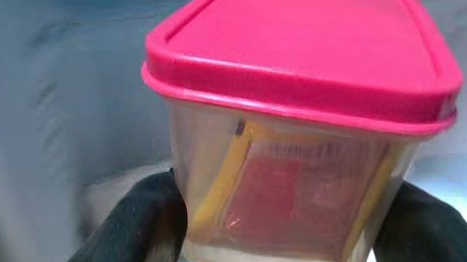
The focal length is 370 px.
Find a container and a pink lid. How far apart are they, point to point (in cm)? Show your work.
Container: pixel (304, 83), depth ≈ 6.5 cm
Pink lid: pixel (337, 51), depth ≈ 7.7 cm
Offset across the image ≈ 1.2 cm
Depth offset = 7.7 - 6.5 = 1.2 cm
Total distance = sqrt(offset across the image^2 + depth offset^2) = sqrt(1.2^2 + 1.2^2) = 1.7 cm
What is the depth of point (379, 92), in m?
0.063
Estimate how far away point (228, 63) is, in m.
0.067
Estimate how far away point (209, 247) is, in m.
0.109
